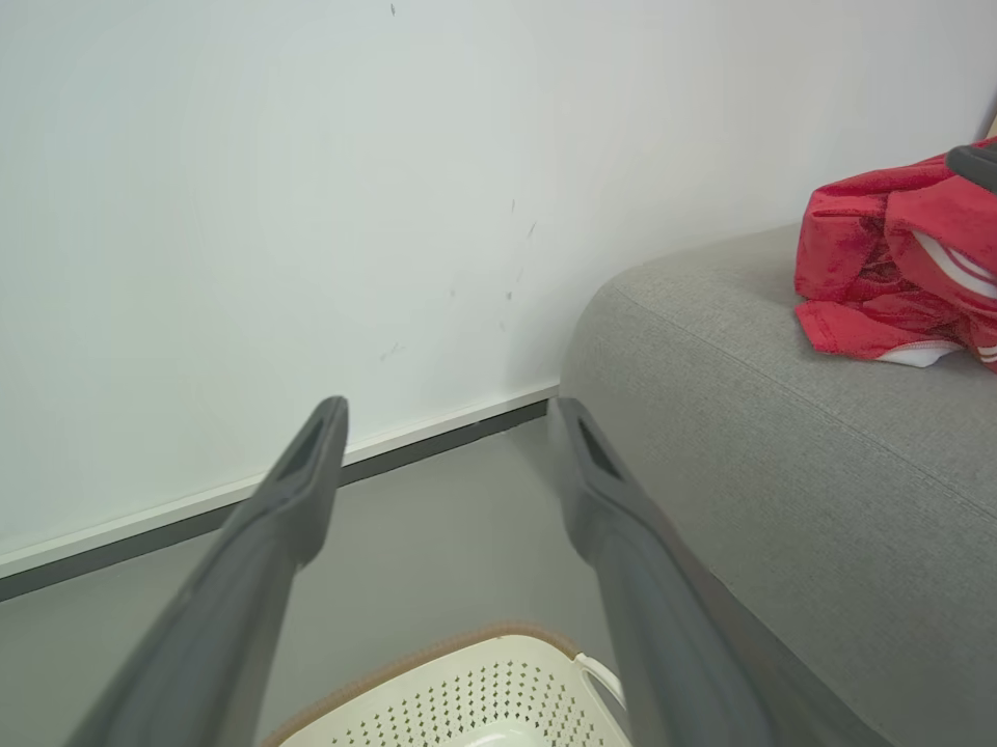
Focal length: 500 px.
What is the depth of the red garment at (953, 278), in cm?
39.3
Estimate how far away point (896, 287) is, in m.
0.420
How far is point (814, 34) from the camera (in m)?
0.713
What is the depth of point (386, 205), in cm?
57.4
